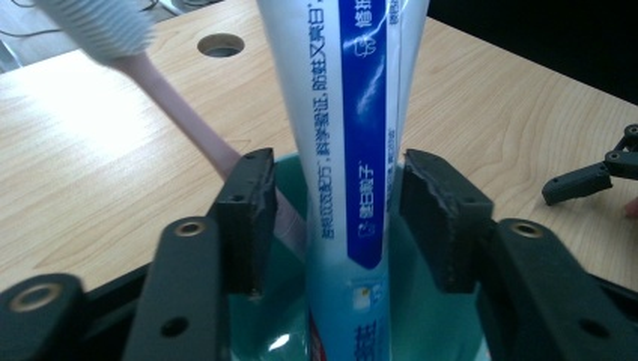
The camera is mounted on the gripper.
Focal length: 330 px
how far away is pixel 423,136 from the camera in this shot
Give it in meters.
It's about 0.285 m away.
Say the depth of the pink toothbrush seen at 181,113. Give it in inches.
Looks like 3.5 in.
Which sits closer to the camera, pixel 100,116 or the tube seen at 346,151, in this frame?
I'd say the tube seen at 346,151.
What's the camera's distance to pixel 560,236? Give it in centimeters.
It's roughly 23.1 cm from the lens.
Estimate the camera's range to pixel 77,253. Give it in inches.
Pixel 77,253 sits about 7.7 in away.
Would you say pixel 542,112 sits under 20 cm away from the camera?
no
